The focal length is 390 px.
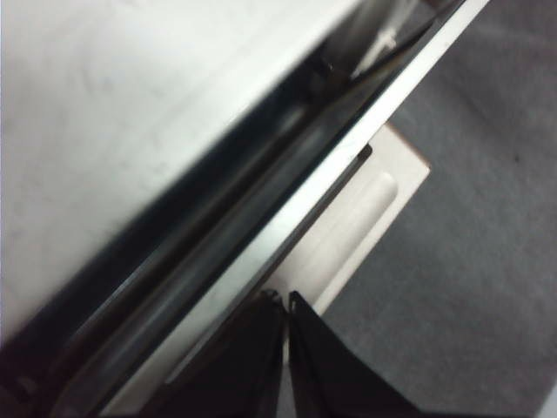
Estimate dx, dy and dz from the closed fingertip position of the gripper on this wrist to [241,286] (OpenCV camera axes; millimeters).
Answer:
(-12, -11, -26)

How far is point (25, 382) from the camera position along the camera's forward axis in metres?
0.119

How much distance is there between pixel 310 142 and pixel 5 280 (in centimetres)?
10.8

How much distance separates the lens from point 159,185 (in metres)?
0.109

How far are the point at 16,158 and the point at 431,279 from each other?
0.302 metres

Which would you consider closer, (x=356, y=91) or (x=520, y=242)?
(x=356, y=91)

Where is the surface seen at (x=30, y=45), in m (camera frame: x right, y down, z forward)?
(-0.073, -0.047, 0.113)

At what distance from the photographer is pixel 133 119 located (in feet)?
0.366

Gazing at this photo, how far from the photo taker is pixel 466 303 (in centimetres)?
32.7

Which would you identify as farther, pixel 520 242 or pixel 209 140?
pixel 520 242

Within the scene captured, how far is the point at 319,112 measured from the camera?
0.162 m

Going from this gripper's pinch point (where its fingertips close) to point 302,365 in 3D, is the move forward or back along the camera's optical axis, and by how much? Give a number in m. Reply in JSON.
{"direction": "back", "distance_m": 0.038}

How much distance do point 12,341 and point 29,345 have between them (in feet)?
0.036

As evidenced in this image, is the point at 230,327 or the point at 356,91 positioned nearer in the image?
the point at 230,327

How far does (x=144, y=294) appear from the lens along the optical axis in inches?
5.78

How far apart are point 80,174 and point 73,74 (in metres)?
0.030

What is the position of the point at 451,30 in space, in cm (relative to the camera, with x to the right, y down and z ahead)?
(4.8, -5.2, 11.5)

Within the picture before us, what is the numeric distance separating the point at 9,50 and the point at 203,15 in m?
0.056

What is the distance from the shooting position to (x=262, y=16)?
0.412 ft

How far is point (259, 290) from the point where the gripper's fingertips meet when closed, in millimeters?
10

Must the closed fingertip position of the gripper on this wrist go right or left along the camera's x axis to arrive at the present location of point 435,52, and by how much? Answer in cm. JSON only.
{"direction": "right", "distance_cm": 4.2}

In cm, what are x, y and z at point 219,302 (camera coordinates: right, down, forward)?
(-1.6, 2.3, 9.6)

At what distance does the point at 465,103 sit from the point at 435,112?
33 mm

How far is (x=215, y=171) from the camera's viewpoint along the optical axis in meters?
0.136

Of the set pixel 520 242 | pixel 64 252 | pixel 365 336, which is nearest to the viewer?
pixel 64 252

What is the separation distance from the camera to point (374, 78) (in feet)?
0.502

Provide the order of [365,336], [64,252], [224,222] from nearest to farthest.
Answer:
[64,252] → [224,222] → [365,336]
